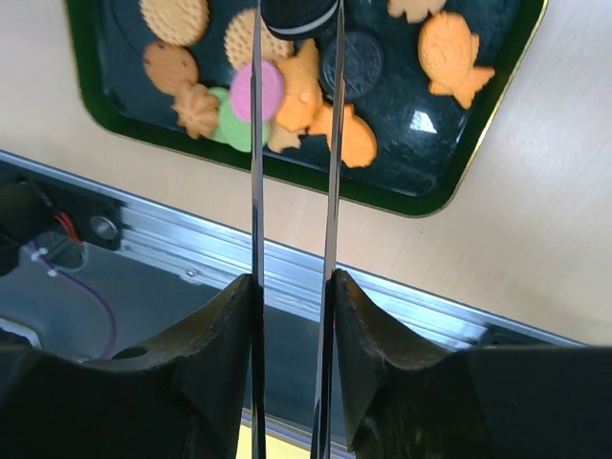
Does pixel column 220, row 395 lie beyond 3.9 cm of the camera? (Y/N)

Y

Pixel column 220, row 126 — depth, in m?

0.30 m

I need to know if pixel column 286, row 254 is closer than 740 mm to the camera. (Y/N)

Y

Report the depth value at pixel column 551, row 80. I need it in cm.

25 cm

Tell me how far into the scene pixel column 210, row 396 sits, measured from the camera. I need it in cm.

8 cm

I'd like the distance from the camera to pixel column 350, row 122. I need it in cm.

28 cm

